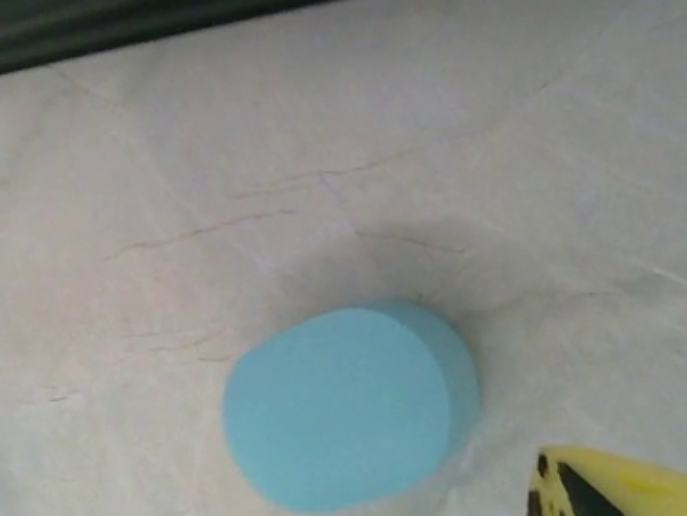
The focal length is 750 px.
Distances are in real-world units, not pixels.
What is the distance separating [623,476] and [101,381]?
0.185 meters

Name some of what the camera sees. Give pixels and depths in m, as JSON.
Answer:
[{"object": "pale blue case", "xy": [351, 404], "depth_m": 0.164}]

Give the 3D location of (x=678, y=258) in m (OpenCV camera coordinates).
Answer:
(0.064, 0.000, 0.155)

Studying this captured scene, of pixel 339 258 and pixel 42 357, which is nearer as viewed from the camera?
pixel 339 258

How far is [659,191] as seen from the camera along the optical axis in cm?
15.5

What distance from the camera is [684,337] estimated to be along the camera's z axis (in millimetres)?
156

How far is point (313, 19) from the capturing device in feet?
0.620

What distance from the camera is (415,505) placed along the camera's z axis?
18.6 centimetres

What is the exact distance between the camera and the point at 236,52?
20.1 cm

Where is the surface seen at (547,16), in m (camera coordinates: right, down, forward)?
(0.042, -0.051, 0.162)

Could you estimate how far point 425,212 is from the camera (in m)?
0.179

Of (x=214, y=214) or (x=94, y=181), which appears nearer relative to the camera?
(x=214, y=214)

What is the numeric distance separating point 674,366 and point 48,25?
0.189 meters

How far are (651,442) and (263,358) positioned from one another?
0.081 m

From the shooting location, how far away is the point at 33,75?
9.56 inches

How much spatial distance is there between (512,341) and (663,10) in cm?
7.3

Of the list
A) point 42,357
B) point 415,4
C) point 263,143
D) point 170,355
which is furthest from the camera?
point 42,357

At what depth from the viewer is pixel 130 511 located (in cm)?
23.4
